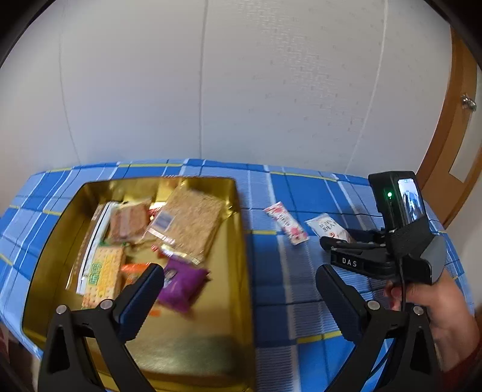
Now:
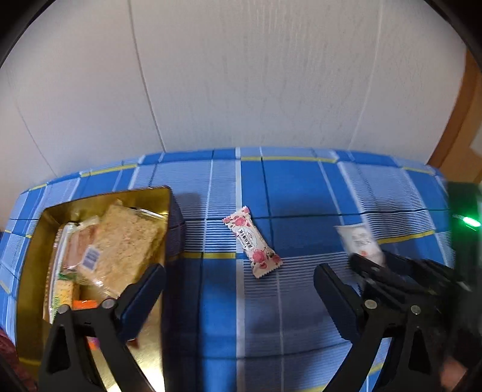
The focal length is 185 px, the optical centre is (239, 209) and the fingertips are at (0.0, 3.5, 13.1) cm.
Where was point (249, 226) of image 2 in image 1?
[285, 212]
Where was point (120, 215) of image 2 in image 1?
[187, 193]
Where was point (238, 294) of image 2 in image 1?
[282, 256]
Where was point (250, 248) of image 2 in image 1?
[288, 226]
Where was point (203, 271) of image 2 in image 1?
[253, 242]
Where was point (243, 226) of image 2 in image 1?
[281, 213]
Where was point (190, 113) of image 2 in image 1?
[232, 132]
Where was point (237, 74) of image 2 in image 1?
[274, 108]
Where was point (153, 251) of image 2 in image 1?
[218, 221]
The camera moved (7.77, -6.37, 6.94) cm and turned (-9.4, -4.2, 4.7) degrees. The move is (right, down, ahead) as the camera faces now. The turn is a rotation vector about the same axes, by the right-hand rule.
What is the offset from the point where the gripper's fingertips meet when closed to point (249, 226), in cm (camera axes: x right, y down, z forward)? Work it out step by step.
Same point in image 1: (285, 212)
Lens distortion: small
With the camera's turn undone = (285, 212) rotated by (9.4, 4.2, -4.7) degrees = (299, 177)
Parallax in x = 299 - 249 = 50 px
Pixels from centre = 299 - 239 = 60 px
Depth = (focal length * move right - pixels from centre * move ahead) / parallax = (185 * 7.77 - 60 * 6.94) / 50 = (1437.45 - 416.4) / 50 = 1021.05 / 50 = 20.4 cm
Right of the camera = (x - centre x) * depth / focal length = (249 - 239) * 20.4 / 185 = 1.1 cm
Down from the camera = (y - centre y) * depth / focal length = (226 - 209) * 20.4 / 185 = 1.9 cm
From the fingertips = (right, down, depth) - fingertips = (1.1, 1.9, 20.4) - (0.0, 3.5, 13.1) = (1.1, -1.6, 7.3) cm
If I closed now, would that point be between the fingertips? no
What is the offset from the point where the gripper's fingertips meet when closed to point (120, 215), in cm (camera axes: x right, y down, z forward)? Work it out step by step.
Same point in image 1: (187, 193)
Lens distortion: too large to triangulate
Depth ~ 17.6 cm
Right of the camera ~ -13.2 cm
Down from the camera ~ 0.6 cm
From the fingertips = (right, down, depth) - fingertips = (-13.2, 0.6, 17.6) - (0.0, 3.5, 13.1) = (-13.2, -2.9, 4.5) cm
If I closed now, would that point be between the fingertips? no
